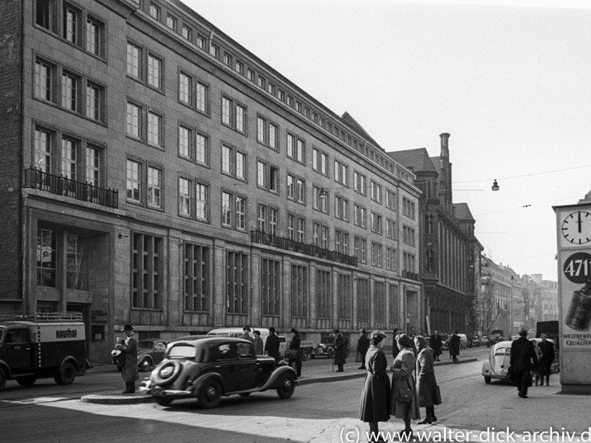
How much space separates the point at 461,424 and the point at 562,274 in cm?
781

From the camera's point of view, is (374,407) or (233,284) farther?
(233,284)

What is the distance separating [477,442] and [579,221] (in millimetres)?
10170

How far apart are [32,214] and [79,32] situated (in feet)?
32.6

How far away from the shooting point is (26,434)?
13283 millimetres

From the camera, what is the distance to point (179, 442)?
12.3 m

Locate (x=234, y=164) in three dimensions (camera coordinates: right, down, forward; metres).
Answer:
(-4.08, -3.78, 52.50)

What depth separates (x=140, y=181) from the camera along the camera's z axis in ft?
140

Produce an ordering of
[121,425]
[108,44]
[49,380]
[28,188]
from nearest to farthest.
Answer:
1. [121,425]
2. [49,380]
3. [28,188]
4. [108,44]

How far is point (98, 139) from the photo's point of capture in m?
39.0

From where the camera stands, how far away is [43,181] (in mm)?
35033

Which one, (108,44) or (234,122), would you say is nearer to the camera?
(108,44)

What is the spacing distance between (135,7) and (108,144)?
7862 mm

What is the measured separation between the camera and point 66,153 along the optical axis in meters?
37.1

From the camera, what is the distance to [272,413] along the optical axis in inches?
638

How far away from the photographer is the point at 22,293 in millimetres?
33872

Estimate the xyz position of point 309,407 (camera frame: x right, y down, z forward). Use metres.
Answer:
(0.30, 4.11, 17.46)

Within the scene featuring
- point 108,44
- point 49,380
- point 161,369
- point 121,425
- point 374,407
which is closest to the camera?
point 374,407

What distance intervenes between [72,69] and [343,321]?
39.5 m

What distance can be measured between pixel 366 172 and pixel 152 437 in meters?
66.8

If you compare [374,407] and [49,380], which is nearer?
[374,407]

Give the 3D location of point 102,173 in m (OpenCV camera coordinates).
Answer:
(-9.56, -2.38, 39.20)

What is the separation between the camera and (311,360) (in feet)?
166
